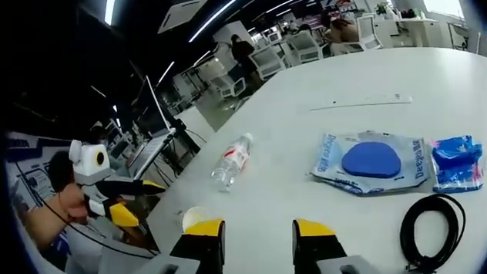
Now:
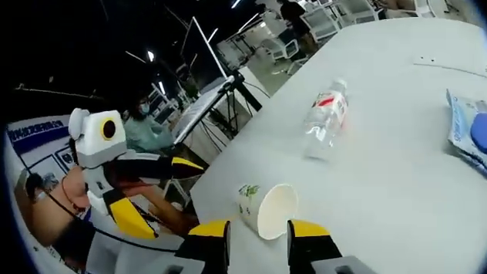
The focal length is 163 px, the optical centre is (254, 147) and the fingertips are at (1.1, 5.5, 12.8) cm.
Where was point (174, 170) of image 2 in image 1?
[144, 189]
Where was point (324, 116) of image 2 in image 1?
[226, 163]
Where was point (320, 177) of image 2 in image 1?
[225, 204]
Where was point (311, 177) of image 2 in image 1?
[220, 204]
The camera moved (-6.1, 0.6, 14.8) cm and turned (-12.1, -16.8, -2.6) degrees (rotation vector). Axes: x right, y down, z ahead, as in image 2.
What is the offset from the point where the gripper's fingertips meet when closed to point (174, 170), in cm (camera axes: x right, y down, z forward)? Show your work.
Same point in image 1: (144, 189)
Lens distortion: too large to triangulate
Depth ~ 20.0 cm
Right of the camera ~ -10.9 cm
Down from the camera ~ 3.0 cm
From the fingertips = (right, down, depth) - fingertips = (-10.9, 3.0, 20.0) - (1.1, 5.5, 12.8) = (-12.0, -2.5, 7.2) cm
Between the fingers? no
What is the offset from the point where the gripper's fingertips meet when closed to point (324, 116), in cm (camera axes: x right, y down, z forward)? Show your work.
Same point in image 1: (226, 163)
Lens distortion: too large to triangulate
Depth ~ 23.3 cm
Right of the camera ~ 10.7 cm
Down from the camera ~ -4.9 cm
From the fingertips = (right, down, depth) - fingertips = (10.7, -4.9, 23.3) - (1.1, 5.5, 12.8) = (9.6, -10.4, 10.5) cm
Between the fingers? no
